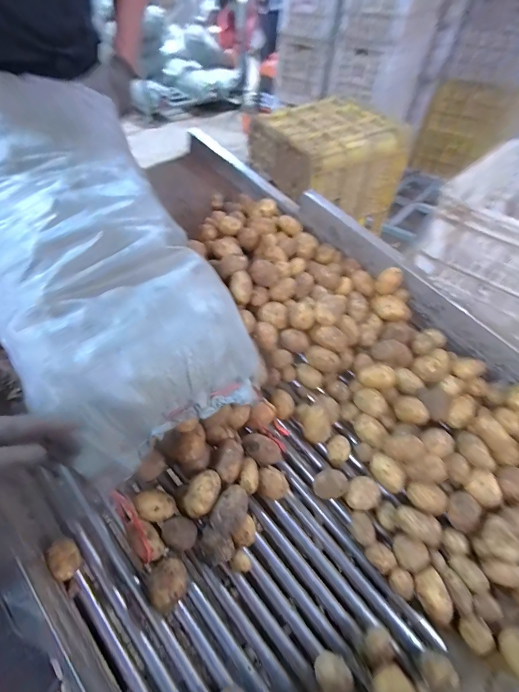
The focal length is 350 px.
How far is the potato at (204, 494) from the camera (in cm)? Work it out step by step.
Opposite edges: (213, 470), (191, 518)
Actual size ≈ 7.4 cm
Size in pixels = sqrt((213 - 191)^2 + (518 - 470)^2) = 53 px
Depth = focal length * actual size / size in pixels = 350 * 7.4 / 53 = 48.9 cm
